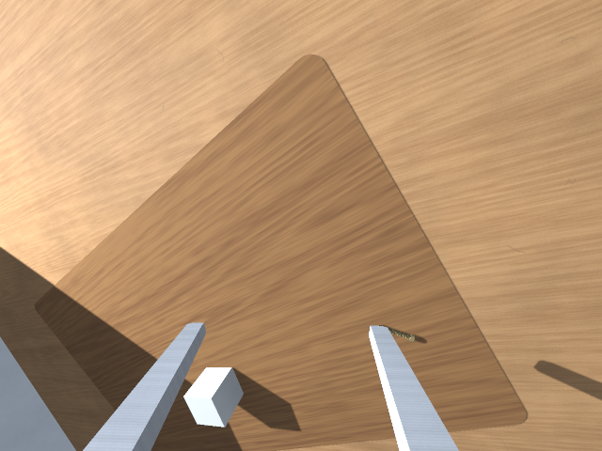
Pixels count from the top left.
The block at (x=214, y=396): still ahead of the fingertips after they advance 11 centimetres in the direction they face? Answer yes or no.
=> No.
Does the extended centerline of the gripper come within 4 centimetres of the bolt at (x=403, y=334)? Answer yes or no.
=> No.
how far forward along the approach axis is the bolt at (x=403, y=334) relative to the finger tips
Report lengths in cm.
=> 4.7 centimetres from the fingertips.
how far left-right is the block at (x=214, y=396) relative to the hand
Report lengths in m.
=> Roughly 0.070 metres left.
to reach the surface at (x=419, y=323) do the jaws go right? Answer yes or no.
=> Yes.
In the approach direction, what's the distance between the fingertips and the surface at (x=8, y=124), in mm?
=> Around 158 millimetres to go.
